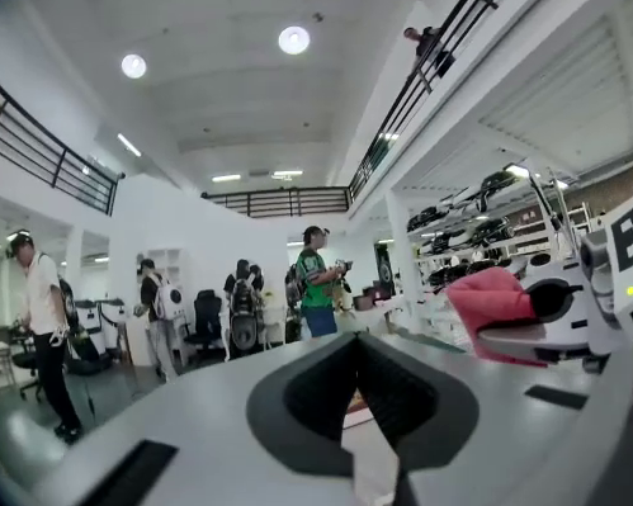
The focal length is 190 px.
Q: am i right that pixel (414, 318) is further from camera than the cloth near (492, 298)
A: Yes
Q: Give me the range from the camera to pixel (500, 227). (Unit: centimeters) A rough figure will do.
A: 129 cm
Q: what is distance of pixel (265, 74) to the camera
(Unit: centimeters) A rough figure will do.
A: 328 cm
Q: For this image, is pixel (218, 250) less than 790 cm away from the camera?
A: Yes
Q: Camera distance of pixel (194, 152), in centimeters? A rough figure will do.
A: 516 cm
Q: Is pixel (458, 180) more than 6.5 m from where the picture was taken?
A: No
